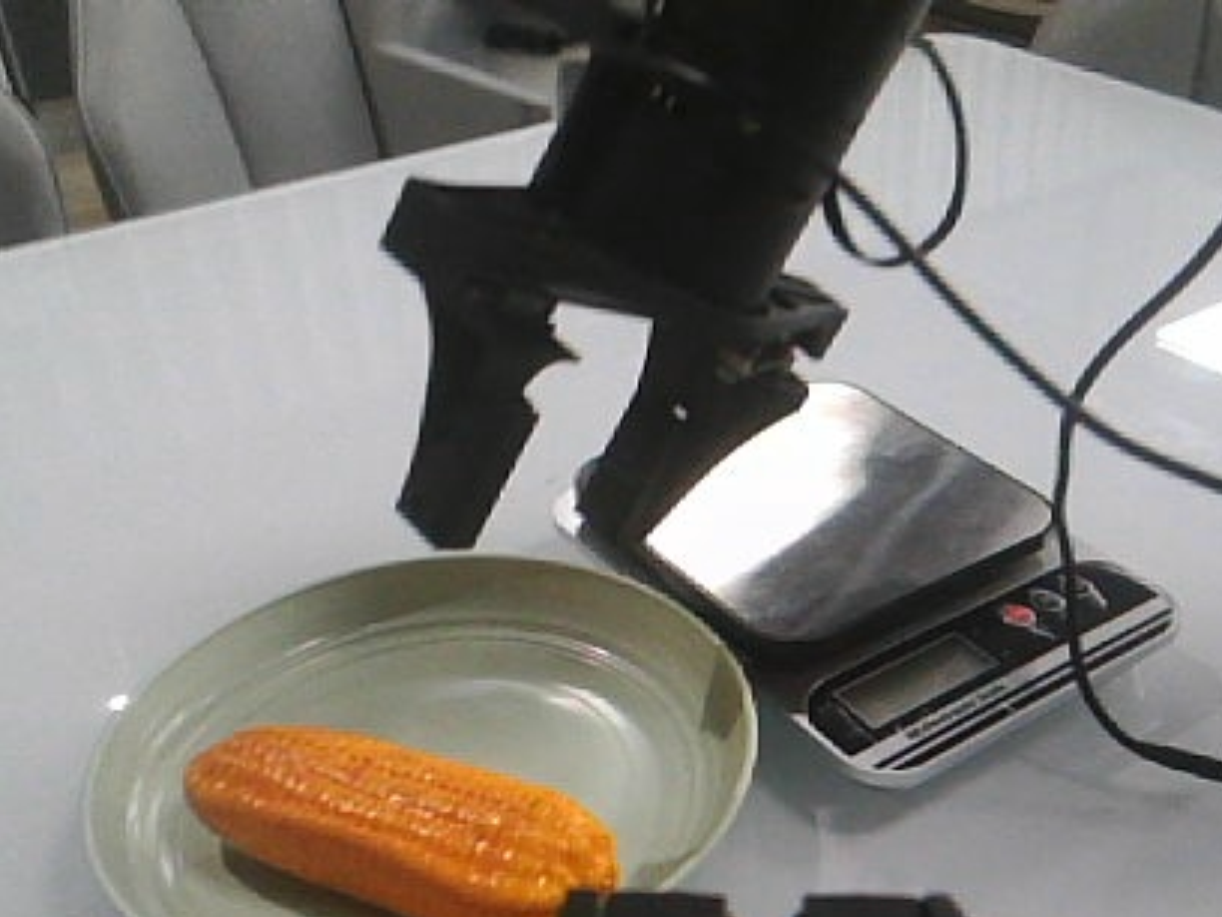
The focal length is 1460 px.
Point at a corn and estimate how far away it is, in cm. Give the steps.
Location: (402, 837)
Edge pixels: (376, 910), (423, 752)
Apparent size = sqrt((423 - 376)^2 + (910 - 752)^2) = 165 px
Physical size ≈ 4.6 cm
Depth = focal length * physical size / apparent size = 1460 * 4.6 / 165 = 40.7 cm
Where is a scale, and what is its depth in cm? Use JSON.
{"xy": [834, 510], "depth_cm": 53.0}
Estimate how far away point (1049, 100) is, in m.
1.015
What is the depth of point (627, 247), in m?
0.368
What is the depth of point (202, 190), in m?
1.075
